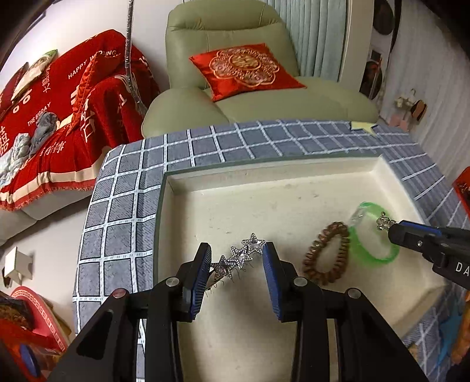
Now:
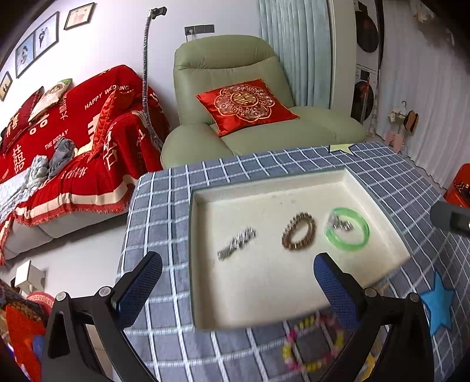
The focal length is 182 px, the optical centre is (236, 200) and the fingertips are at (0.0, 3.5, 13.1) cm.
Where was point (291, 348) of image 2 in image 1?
out of view
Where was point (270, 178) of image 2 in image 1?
[282, 159]
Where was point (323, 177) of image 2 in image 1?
[352, 163]
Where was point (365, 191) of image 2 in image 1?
[401, 187]
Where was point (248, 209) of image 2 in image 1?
[250, 204]
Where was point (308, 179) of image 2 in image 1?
[334, 165]
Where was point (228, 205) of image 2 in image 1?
[221, 197]
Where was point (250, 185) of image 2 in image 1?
[254, 168]
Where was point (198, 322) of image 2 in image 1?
out of view
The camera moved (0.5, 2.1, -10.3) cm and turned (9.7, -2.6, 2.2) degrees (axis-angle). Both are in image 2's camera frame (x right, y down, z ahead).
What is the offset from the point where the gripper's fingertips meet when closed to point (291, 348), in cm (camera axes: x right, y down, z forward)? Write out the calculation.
In image 1: out of view, so can't triangulate
Depth ~ 13.6 cm
Right of the camera ~ 5.7 cm
Down from the camera ~ 15.3 cm
From the fingertips = (right, down, depth) - fingertips = (5.7, 15.3, 13.6) - (0.0, 3.5, 13.1) = (5.7, 11.8, 0.5) cm
Between the fingers? no
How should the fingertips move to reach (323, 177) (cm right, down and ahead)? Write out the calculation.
In image 1: (352, 163)
Lens distortion: too large to triangulate
Depth ~ 30.6 cm
Right of the camera ~ 16.0 cm
Down from the camera ~ -4.4 cm
From the fingertips = (right, down, depth) - fingertips = (16.0, -4.4, 30.6) - (0.0, 3.5, 13.1) = (16.0, -7.9, 17.5) cm
Between the fingers? no
